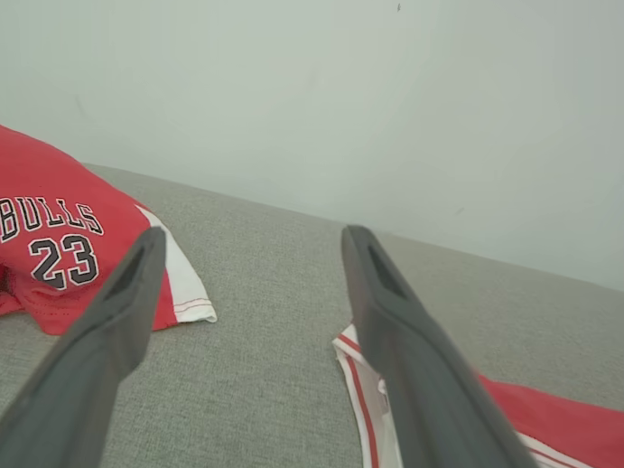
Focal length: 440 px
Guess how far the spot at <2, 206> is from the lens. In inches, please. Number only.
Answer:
8.9
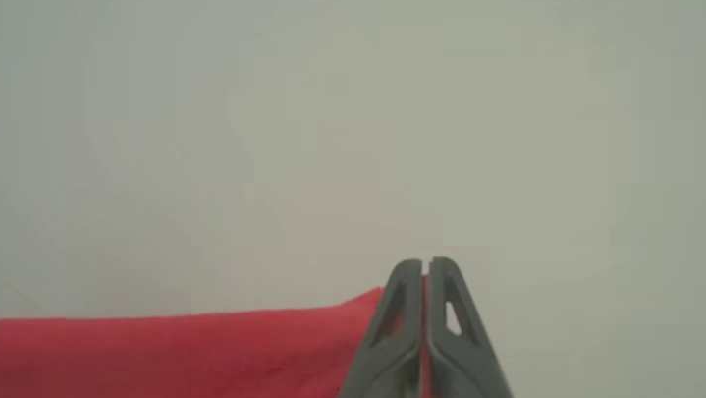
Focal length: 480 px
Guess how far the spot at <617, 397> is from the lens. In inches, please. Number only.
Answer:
12.3
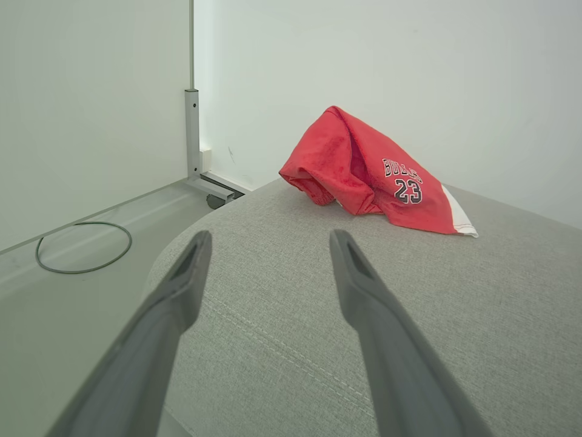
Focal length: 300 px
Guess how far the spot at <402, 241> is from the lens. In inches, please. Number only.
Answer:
14.1
